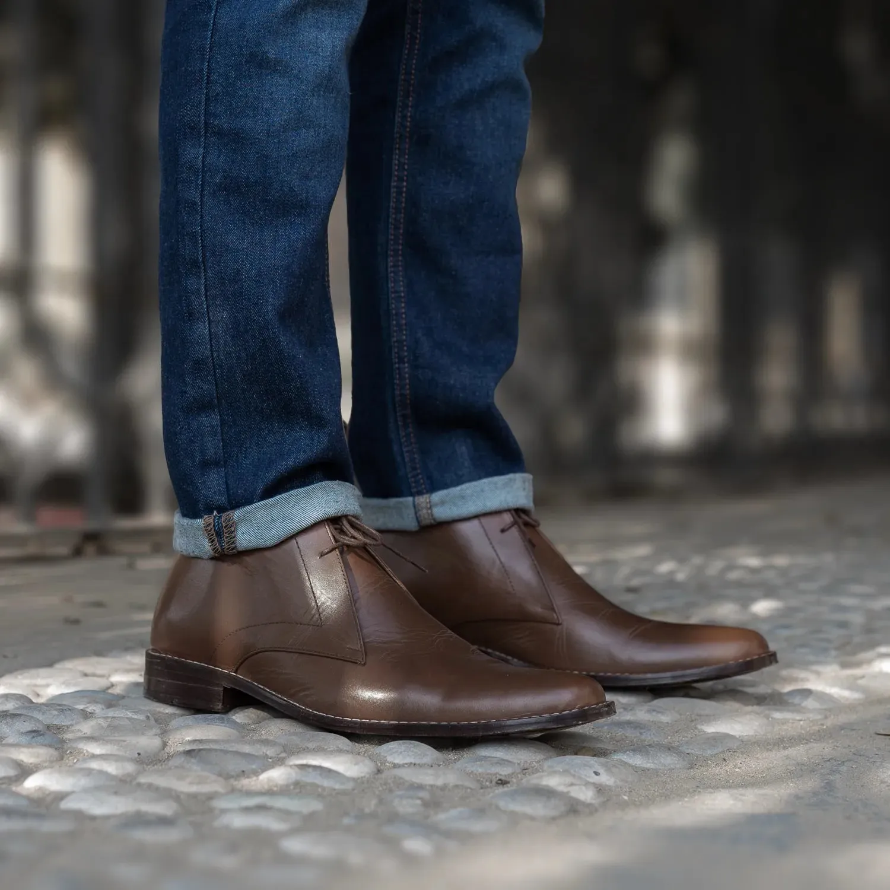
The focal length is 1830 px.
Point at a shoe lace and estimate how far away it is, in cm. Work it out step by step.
Location: (363, 542)
Edge pixels: (329, 524), (425, 573)
Span in the image = sqrt((425 - 329)^2 + (573 - 524)^2) = 108 px
Actual span: about 7.0 cm
Depth = focal length * actual span / span in the image = 1830 * 7.0 / 108 = 118.6 cm
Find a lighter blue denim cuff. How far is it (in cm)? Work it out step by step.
Location: (263, 520)
Edge pixels: (172, 544), (359, 495)
Span in the image = sqrt((359 - 172)^2 + (544 - 495)^2) = 193 px
Actual span: about 12.4 cm
Depth = focal length * actual span / span in the image = 1830 * 12.4 / 193 = 117.6 cm
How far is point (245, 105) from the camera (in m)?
1.143
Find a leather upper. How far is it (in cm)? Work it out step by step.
Location: (343, 640)
Edge pixels: (165, 590), (603, 701)
Span in the image = sqrt((603 - 165)^2 + (701 - 590)^2) = 452 px
Actual span: about 28.4 cm
Depth = focal length * actual span / span in the image = 1830 * 28.4 / 452 = 115.0 cm
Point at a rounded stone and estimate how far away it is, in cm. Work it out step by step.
Location: (119, 802)
Edge pixels: (62, 801), (178, 806)
Span in the image = sqrt((178 - 62)^2 + (806 - 801)^2) = 116 px
Actual span: about 6.2 cm
Depth = focal length * actual span / span in the image = 1830 * 6.2 / 116 = 97.8 cm
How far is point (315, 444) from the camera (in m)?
1.167
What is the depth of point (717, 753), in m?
1.125
